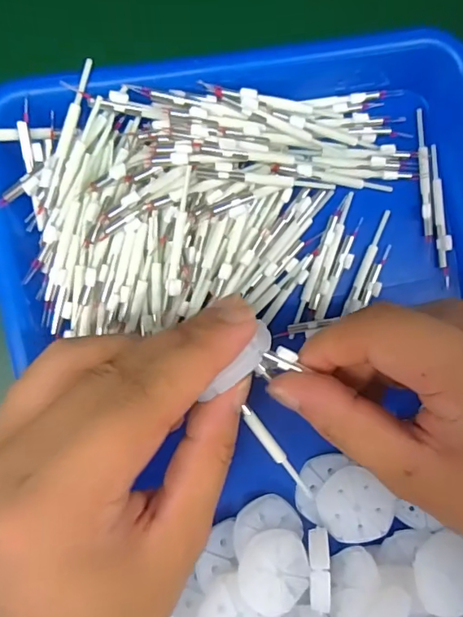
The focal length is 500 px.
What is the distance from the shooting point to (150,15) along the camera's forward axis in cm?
75.4

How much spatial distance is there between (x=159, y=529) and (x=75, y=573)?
28 mm

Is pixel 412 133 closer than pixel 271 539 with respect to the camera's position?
No

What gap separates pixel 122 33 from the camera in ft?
2.464

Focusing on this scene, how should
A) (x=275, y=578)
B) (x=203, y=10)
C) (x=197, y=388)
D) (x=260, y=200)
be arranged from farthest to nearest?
(x=203, y=10) → (x=260, y=200) → (x=275, y=578) → (x=197, y=388)

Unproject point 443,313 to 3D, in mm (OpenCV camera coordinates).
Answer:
(76, 2, 173)

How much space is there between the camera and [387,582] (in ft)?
0.739

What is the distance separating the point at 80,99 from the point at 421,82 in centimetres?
17.0

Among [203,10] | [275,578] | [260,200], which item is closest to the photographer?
[275,578]

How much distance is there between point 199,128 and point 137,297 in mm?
85

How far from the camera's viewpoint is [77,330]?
23.9cm

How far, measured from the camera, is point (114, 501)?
0.479 feet

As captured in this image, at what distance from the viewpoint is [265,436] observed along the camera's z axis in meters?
0.196

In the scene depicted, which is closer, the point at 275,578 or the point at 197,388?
the point at 197,388

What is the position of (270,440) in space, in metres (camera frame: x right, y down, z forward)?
(0.016, 0.054, 0.197)

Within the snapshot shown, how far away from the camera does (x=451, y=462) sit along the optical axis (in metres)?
0.161

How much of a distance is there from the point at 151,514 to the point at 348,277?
0.518ft

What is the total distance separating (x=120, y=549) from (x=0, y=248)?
0.146 meters

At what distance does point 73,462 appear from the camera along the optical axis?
0.142 metres

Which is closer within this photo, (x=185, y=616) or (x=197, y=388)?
(x=197, y=388)

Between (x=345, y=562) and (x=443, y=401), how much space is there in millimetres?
137

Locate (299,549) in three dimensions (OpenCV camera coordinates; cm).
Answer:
(3.4, 12.0, 23.8)

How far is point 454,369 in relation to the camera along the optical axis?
0.488 ft
